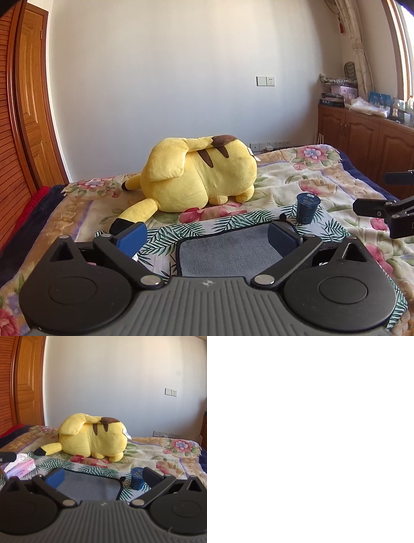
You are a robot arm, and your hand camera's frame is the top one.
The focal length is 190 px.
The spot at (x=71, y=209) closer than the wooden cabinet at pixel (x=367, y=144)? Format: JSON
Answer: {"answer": true}
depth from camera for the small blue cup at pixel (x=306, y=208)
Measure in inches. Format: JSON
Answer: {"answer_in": 16.3}
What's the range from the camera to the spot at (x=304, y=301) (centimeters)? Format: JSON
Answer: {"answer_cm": 4.6}
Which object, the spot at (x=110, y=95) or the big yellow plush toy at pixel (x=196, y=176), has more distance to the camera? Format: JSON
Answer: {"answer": "spot at (x=110, y=95)"}
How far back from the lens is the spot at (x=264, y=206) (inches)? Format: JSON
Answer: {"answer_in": 22.0}
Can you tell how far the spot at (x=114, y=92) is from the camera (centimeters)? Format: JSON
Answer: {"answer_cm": 121.9}
